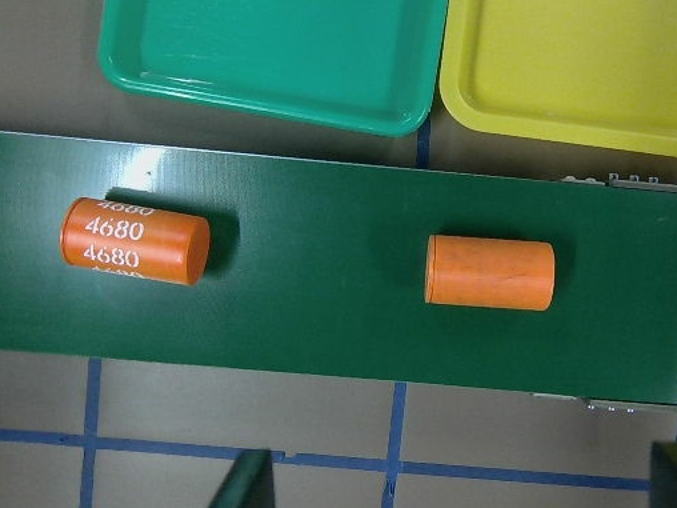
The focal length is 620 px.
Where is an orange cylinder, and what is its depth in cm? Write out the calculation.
Location: (111, 236)
Edge pixels: (128, 275), (140, 207)
Apparent span = √((140 - 128)² + (275 - 207)²) = 69 px
Physical span ≈ 4.6 cm
Depth = focal length × physical span / apparent span = 620 × 4.6 / 69 = 41.3 cm
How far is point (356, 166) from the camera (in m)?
0.428
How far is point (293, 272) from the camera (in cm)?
43.4
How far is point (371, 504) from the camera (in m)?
0.515
